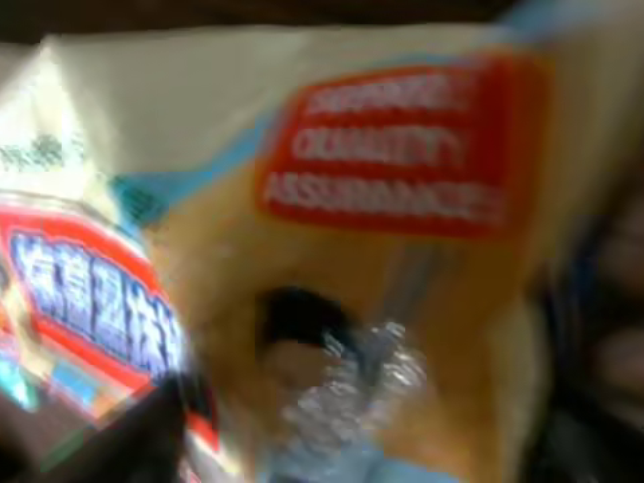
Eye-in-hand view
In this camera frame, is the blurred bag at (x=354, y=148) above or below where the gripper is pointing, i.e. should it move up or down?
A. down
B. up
B
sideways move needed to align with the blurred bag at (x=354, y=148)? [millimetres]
Right by 3mm
